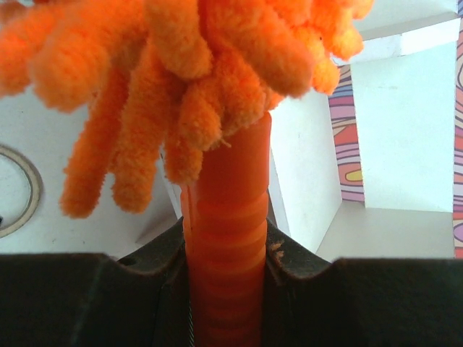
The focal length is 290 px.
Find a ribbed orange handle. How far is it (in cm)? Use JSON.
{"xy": [226, 204], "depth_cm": 6.7}
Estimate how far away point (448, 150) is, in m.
0.264
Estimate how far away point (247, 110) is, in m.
0.050
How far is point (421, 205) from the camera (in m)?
0.299
